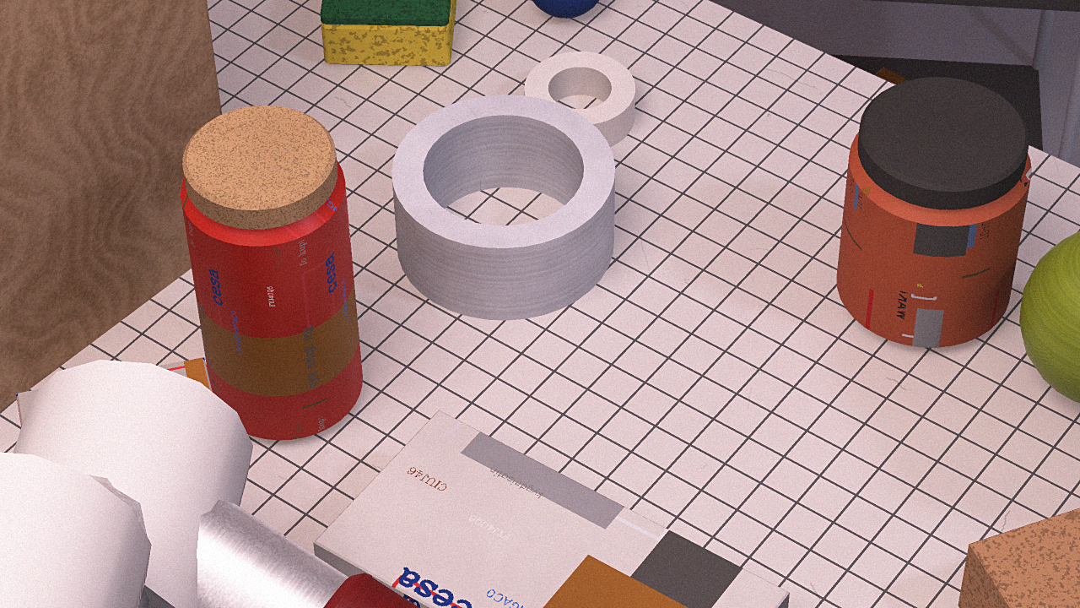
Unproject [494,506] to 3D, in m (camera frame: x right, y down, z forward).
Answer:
(-0.019, 0.085, 1.082)

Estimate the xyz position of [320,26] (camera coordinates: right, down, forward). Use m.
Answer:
(-0.116, -0.146, 1.360)

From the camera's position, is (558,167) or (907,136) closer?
(907,136)

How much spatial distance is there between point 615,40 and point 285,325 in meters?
0.326

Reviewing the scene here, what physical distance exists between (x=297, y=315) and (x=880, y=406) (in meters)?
0.272

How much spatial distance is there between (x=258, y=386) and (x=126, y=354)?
0.099 metres

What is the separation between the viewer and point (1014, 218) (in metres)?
1.148

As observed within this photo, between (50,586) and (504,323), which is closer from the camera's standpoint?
(50,586)

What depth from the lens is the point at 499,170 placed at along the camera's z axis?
126.5 cm

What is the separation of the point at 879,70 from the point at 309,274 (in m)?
1.428

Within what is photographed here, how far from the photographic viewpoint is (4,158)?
109.3 cm

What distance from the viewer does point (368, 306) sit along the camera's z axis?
121.8cm

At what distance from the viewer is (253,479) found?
3.758 feet

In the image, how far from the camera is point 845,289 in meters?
1.200

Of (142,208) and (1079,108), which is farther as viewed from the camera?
(1079,108)

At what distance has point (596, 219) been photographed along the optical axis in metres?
1.195

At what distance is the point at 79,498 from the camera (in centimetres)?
71.1
